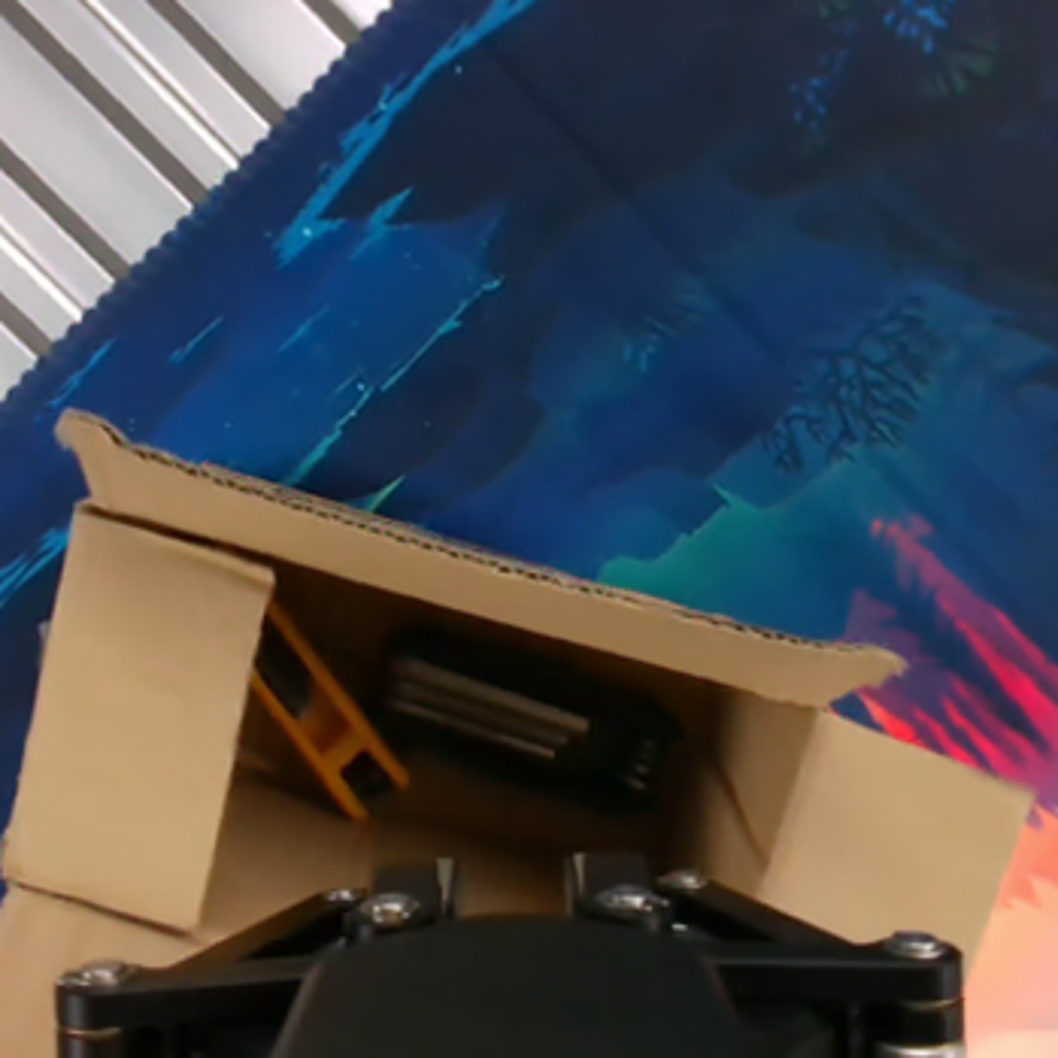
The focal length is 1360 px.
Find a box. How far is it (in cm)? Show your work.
Position in the image: (174, 841)
Endpoints: (30, 738), (981, 929)
Apparent size = √((981 − 30)² + (929 − 738)²) = 970 px
Real size ≈ 25.9 cm
Depth = focal length × real size ÷ apparent size = 1360 × 25.9 ÷ 970 = 36.3 cm
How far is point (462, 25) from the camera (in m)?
0.497
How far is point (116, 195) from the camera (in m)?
0.500
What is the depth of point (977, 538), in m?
0.517
